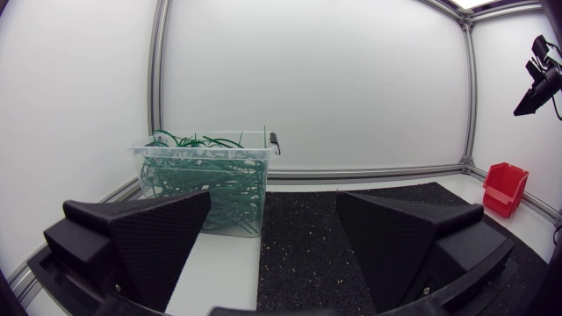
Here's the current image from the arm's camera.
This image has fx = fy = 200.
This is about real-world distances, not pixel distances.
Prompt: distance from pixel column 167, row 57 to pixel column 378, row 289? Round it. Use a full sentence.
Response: The actual distance between pixel column 167, row 57 and pixel column 378, row 289 is close to 0.74 m.

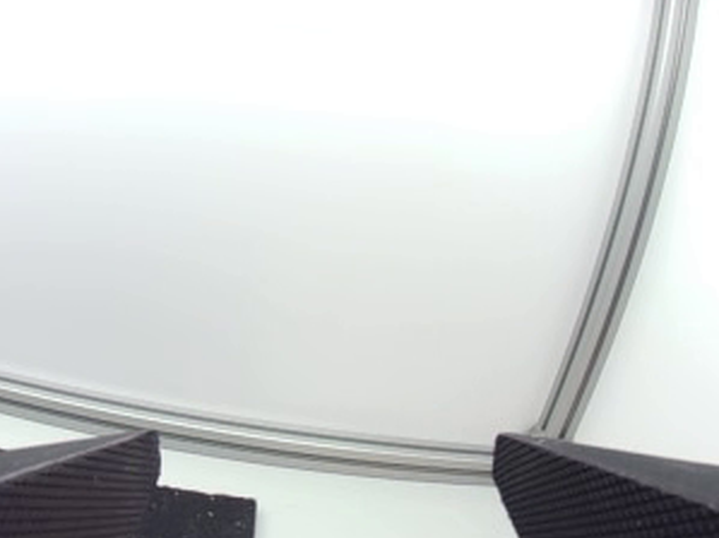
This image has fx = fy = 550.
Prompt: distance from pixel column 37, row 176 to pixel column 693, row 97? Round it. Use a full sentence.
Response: The actual distance between pixel column 37, row 176 and pixel column 693, row 97 is close to 0.74 m.

